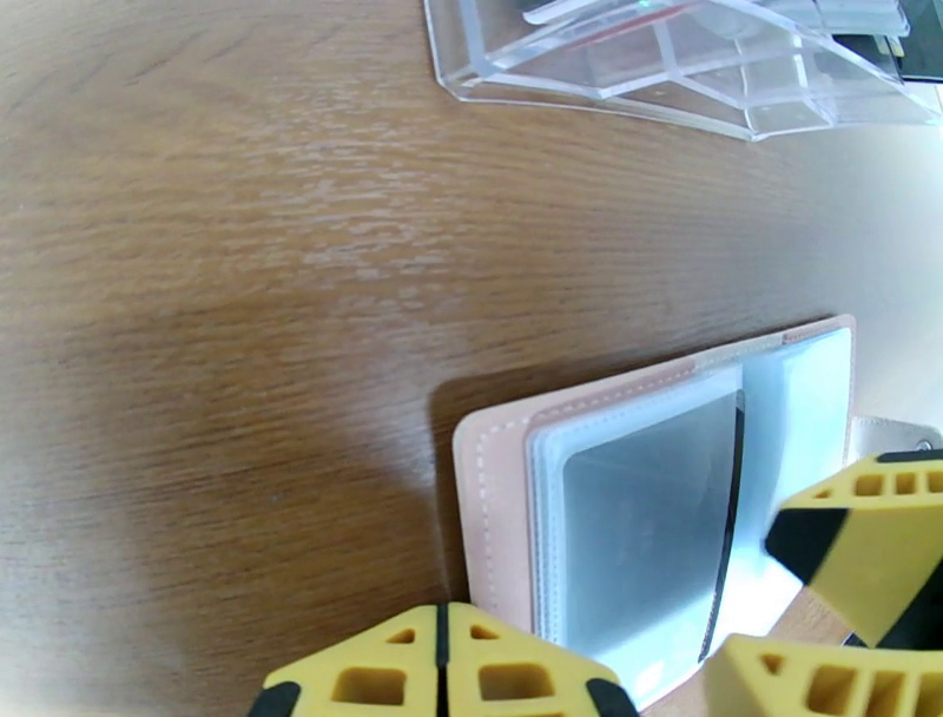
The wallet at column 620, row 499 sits four centimetres from the gripper's fingertips.
